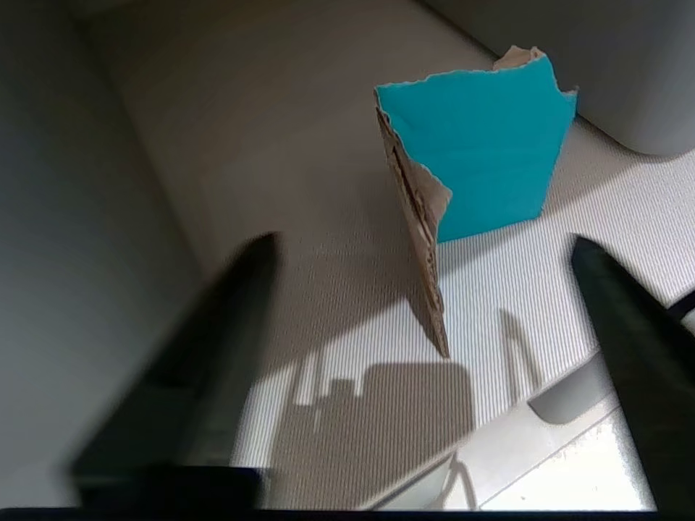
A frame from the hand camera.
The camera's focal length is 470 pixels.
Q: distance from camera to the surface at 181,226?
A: Around 29.1 centimetres
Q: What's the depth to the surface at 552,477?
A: Around 56.3 centimetres
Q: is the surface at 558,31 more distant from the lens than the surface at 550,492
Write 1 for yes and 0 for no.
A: 0
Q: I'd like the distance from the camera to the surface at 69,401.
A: Around 14.8 centimetres
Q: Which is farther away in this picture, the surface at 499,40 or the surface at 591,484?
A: The surface at 591,484
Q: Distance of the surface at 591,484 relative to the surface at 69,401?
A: Around 60.4 centimetres
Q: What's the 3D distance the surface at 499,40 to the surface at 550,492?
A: Around 53.3 centimetres
